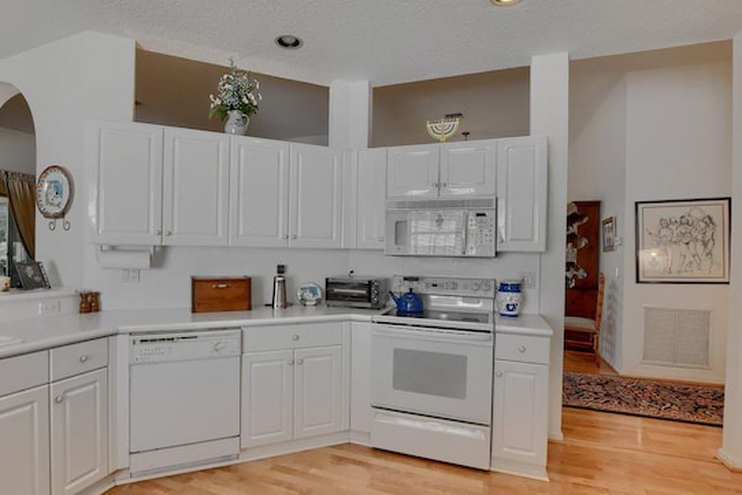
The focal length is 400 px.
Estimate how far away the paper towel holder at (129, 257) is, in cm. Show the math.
Endpoints: (97, 256), (152, 257)
Physical span ~ 36.8 cm
Span in the image = sqrt((152 - 97)**2 + (257 - 256)**2) = 55 px
Depth = focal length * physical span / span in the image = 400 * 36.8 / 55 = 267.6 cm
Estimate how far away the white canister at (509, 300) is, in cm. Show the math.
Endpoints: (509, 280), (509, 317)
Physical span ~ 25.8 cm
Span in the image = 317 - 280 = 37 px
Depth = focal length * physical span / span in the image = 400 * 25.8 / 37 = 278.9 cm
